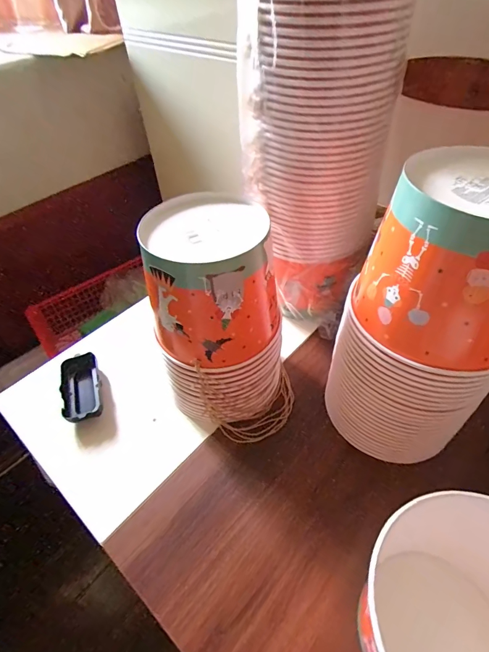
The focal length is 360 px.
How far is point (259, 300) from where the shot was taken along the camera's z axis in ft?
1.237

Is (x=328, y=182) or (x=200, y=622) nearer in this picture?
(x=200, y=622)

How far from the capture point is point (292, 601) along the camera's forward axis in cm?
35.7

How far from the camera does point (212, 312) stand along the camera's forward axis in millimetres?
352

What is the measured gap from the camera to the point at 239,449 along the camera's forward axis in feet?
1.539

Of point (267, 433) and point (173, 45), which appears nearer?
point (267, 433)

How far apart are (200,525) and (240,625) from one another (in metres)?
0.099

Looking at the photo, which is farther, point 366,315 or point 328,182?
point 328,182

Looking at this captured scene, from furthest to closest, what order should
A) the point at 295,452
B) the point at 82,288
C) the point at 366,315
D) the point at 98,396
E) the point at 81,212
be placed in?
the point at 82,288, the point at 81,212, the point at 98,396, the point at 295,452, the point at 366,315

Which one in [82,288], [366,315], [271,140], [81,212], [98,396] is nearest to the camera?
[366,315]

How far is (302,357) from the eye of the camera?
564mm

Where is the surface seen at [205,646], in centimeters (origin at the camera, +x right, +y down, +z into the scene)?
(-3.6, 29.8, 33.9)

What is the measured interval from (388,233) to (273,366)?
0.224m

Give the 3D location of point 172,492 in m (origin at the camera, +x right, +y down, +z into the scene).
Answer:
(-0.085, 0.197, 0.430)

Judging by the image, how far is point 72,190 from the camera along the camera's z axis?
35.25 inches

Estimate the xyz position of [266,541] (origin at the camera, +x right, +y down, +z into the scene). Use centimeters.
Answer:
(2.4, 23.4, 39.5)

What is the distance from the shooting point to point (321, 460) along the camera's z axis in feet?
1.477

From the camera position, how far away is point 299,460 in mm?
453

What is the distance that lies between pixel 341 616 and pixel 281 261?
0.408m

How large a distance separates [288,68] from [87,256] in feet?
2.748

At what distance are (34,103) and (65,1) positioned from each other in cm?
45.2

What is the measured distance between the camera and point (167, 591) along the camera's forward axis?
1.205 ft

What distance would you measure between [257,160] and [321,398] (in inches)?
12.81
